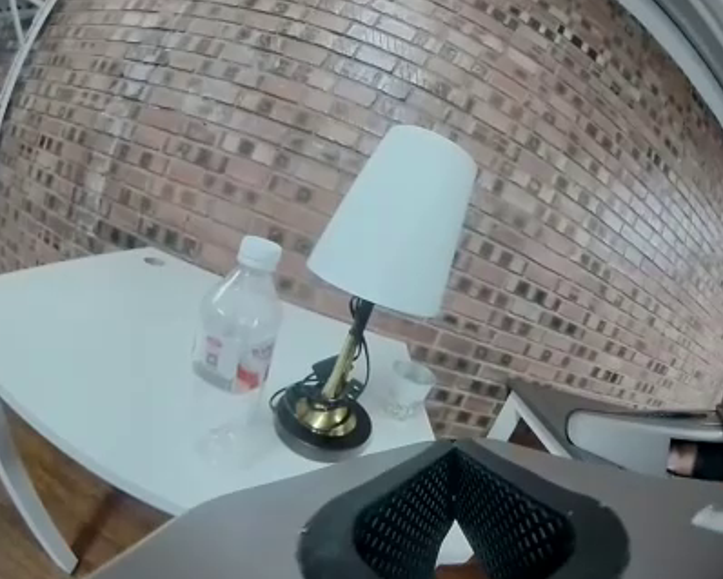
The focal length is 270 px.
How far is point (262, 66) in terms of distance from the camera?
2.163 feet

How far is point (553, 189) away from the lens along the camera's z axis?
675 mm

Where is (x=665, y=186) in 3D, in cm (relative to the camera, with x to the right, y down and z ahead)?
(116.6, -44.3, 62.0)

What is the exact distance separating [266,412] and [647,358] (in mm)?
1448

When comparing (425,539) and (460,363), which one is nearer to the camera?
(425,539)

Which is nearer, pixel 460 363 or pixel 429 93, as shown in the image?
pixel 429 93

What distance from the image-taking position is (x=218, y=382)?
8.59 inches

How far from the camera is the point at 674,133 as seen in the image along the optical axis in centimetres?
56.5

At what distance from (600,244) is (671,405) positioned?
4.017 ft

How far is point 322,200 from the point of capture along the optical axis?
0.727 meters

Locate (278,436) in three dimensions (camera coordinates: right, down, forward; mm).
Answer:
(-108, 176, 321)

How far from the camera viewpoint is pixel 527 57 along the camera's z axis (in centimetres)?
59.3

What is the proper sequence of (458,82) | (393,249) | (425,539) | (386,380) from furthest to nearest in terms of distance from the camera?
(458,82)
(386,380)
(393,249)
(425,539)

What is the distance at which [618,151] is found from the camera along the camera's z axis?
2.039 ft

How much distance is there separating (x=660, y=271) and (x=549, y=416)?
83.7 centimetres

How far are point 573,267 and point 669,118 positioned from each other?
0.861m

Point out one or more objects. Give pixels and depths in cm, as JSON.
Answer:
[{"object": "lamp", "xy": [384, 262], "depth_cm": 24.6}]

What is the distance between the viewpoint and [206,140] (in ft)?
2.326
